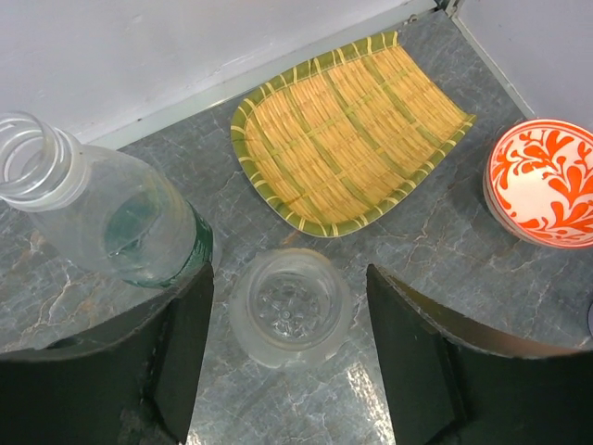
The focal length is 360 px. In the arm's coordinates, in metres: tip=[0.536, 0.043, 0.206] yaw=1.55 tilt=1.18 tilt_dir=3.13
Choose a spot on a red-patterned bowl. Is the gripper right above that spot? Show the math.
Red-patterned bowl: at (538, 175)
Spot straight below the gripper: (295, 310)
Gap right in the picture ~ 0.234 m
Gap up in the picture ~ 0.121 m
Picture right, in the arm's axes = (cos(yaw), sin(yaw)) = (cos(1.55), sin(1.55)) = (0.021, 1.000)
Picture up, in the arm's axes = (-sin(yaw), cos(yaw)) = (-1.000, 0.021)
Move = gap right * picture right + gap up * picture up = 0.234 * (0.021, 1.000) + 0.121 * (-1.000, 0.021) = (-0.116, 0.237) m
Target = tip + move = (0.536, 0.043) + (-0.116, 0.237) = (0.420, 0.280) m
Length of the move = sqrt((-0.116)**2 + 0.237**2) = 0.264 m
Lined up (within 0.02 m)? 0.264 >= 0.02, so no
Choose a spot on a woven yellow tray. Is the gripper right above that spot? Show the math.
Woven yellow tray: at (336, 138)
Spot straight below the gripper: (295, 310)
Gap right in the picture ~ 0.044 m
Gap up in the picture ~ 0.167 m
Picture right, in the arm's axes = (cos(yaw), sin(yaw)) = (cos(1.55), sin(1.55)) = (0.021, 1.000)
Picture up, in the arm's axes = (-sin(yaw), cos(yaw)) = (-1.000, 0.021)
Move = gap right * picture right + gap up * picture up = 0.044 * (0.021, 1.000) + 0.167 * (-1.000, 0.021) = (-0.166, 0.048) m
Target = tip + move = (0.536, 0.043) + (-0.166, 0.048) = (0.370, 0.091) m
Length of the move = sqrt((-0.166)**2 + 0.048**2) = 0.173 m
Lined up (within 0.02 m)? 0.173 >= 0.02, so no
